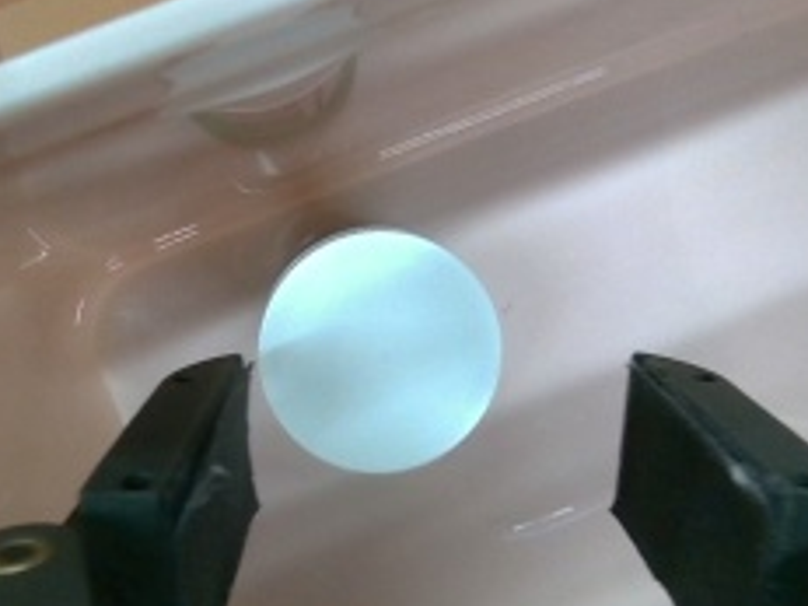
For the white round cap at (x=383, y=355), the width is 4.0 centimetres.
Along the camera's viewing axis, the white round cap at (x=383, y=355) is 12.3 centimetres out.
